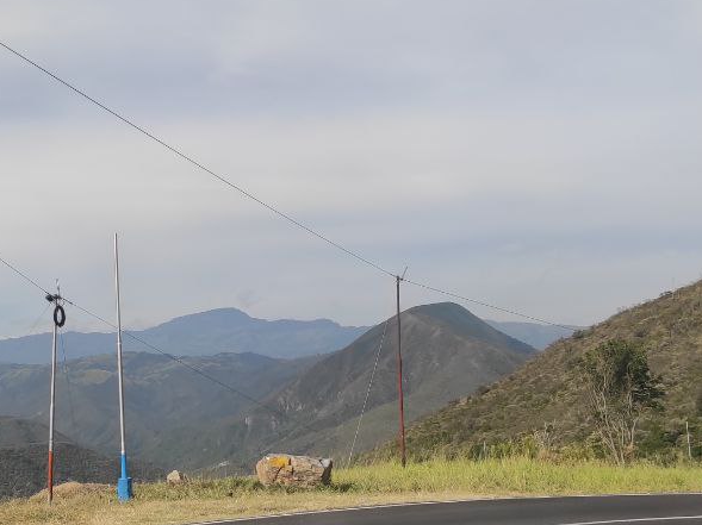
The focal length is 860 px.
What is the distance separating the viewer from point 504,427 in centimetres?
5471

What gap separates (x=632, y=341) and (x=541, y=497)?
39.6 meters

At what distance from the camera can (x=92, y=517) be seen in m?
18.2

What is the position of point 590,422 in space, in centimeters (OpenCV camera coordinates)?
(1196, 810, 4555)

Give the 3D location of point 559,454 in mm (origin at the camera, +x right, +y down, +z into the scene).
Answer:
(6641, 6224, 29026)

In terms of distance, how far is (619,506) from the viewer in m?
20.9

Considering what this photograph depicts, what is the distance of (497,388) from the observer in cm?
6797

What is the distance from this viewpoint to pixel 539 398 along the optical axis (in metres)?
58.6

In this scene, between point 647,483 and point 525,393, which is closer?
point 647,483

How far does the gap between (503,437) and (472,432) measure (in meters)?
6.64

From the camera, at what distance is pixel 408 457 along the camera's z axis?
4117 cm

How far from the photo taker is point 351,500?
21.3m

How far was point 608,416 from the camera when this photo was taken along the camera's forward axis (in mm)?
35462

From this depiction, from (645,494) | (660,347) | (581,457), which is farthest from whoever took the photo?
(660,347)

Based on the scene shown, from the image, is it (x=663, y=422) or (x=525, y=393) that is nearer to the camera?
(x=663, y=422)

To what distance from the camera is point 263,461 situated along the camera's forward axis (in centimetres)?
2465

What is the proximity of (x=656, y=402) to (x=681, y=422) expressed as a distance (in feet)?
5.00

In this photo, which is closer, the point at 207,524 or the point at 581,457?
the point at 207,524

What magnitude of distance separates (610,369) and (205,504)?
22072mm

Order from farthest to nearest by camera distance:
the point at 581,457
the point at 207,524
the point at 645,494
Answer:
the point at 581,457, the point at 645,494, the point at 207,524

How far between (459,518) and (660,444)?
63.2ft

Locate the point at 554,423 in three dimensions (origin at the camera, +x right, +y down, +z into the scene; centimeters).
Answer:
(1115, 897, 4979)

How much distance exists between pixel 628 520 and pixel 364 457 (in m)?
31.8
